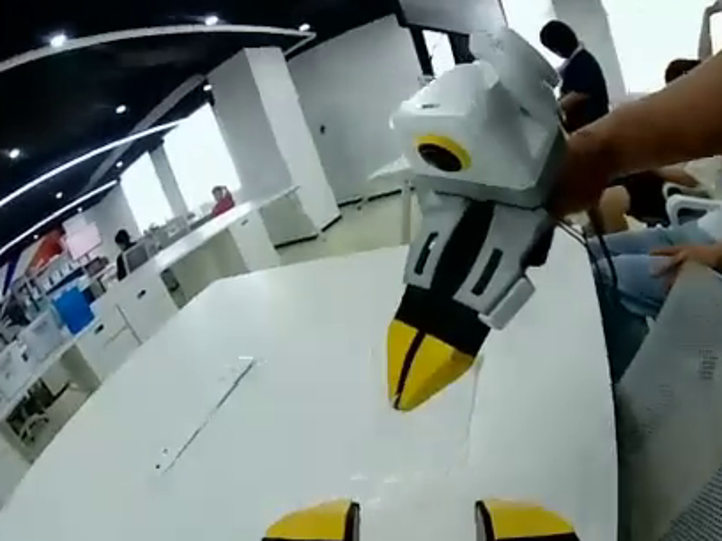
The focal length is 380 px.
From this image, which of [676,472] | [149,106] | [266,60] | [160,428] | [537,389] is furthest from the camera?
[149,106]

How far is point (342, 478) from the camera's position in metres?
0.358

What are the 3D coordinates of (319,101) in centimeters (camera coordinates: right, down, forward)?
(-66.1, -248.6, 508.4)

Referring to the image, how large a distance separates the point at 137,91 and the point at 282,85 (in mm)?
2019

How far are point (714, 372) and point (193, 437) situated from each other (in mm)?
669

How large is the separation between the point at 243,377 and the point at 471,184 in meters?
0.566

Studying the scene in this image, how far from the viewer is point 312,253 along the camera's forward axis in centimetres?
395.7

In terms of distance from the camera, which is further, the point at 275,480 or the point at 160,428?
the point at 160,428

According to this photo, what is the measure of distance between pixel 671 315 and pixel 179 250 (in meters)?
3.296

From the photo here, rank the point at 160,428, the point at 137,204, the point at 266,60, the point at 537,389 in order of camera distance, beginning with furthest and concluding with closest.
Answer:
the point at 137,204
the point at 266,60
the point at 160,428
the point at 537,389

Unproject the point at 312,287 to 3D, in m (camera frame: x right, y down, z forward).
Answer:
(-0.119, 0.039, 0.906)

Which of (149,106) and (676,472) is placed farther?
(149,106)

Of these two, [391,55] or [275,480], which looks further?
[391,55]

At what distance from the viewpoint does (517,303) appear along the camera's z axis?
0.190 meters

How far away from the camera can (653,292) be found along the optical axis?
0.620m

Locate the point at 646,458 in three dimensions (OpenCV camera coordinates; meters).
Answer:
(0.254, 0.162, 0.229)

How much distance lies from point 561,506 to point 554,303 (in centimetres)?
33.6

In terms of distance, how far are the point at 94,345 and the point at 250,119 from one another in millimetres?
3215

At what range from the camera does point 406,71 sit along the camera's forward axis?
14.681 feet

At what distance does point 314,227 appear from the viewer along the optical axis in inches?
172.89

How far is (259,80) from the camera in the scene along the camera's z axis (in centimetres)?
399.5

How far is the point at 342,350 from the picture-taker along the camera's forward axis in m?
0.596

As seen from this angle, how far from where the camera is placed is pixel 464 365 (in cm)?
20.2
